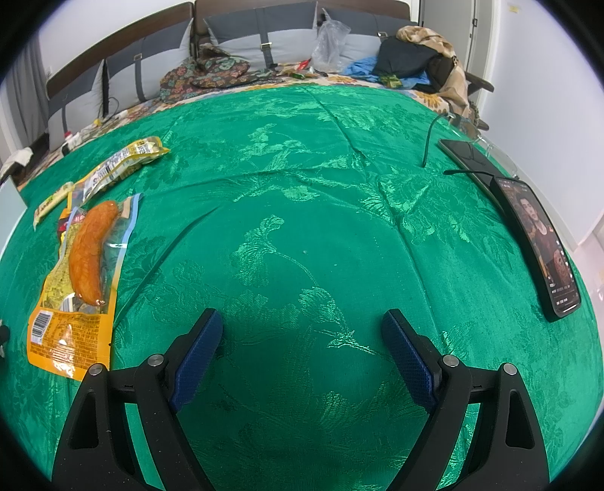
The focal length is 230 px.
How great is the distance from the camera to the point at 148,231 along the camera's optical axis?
0.161m

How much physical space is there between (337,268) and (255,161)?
0.141 meters

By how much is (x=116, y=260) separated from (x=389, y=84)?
1.023 meters

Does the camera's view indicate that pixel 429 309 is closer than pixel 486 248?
Yes

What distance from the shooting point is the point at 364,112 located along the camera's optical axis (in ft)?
1.007

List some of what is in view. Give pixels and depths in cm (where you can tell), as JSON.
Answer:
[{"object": "yellow packet", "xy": [124, 162], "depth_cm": 20.5}, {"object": "sausage pack", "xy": [81, 272]}, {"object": "dark tablet", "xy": [468, 158], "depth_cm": 21.6}, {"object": "eyeglasses", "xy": [430, 136], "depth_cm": 26.5}, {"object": "phone", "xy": [535, 241]}]

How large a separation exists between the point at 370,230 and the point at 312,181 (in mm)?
67

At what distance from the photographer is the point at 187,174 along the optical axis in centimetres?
20.8

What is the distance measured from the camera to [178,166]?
0.219m

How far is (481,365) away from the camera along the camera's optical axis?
93 millimetres

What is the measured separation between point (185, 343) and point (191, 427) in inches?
2.05

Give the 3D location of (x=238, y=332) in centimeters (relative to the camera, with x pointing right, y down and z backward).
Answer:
(-3.2, 4.4, -11.5)

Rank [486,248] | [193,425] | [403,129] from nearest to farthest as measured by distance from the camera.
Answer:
[193,425]
[486,248]
[403,129]

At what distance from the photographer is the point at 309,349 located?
109 millimetres

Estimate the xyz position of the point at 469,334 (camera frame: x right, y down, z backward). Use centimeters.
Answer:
(10.2, 5.1, -10.6)

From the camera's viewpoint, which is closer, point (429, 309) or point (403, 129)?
point (429, 309)

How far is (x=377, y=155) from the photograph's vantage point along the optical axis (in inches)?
8.63

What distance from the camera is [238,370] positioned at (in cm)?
10.2
